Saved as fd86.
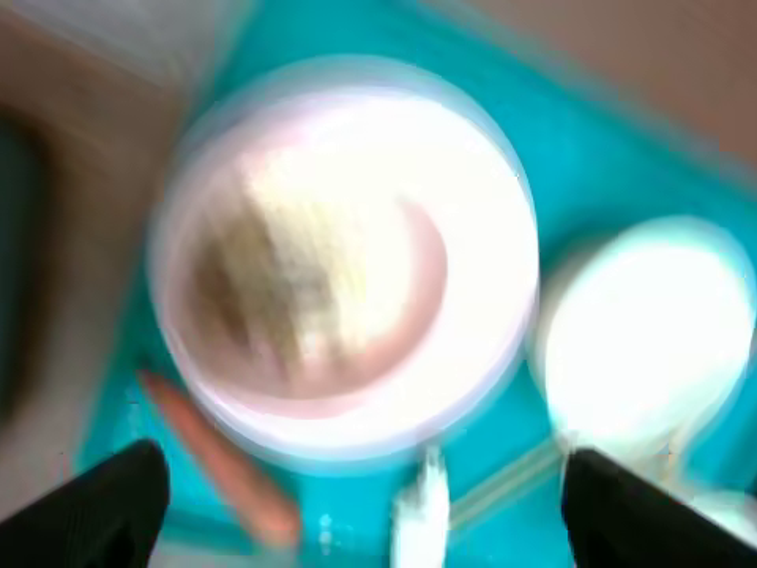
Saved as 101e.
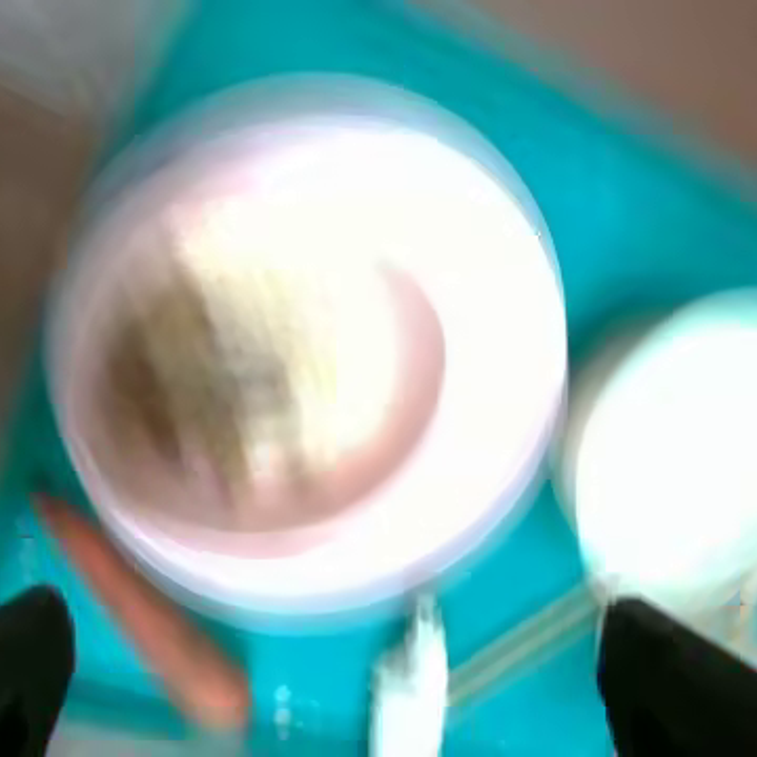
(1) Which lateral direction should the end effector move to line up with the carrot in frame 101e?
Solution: left
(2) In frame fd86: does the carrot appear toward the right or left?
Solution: left
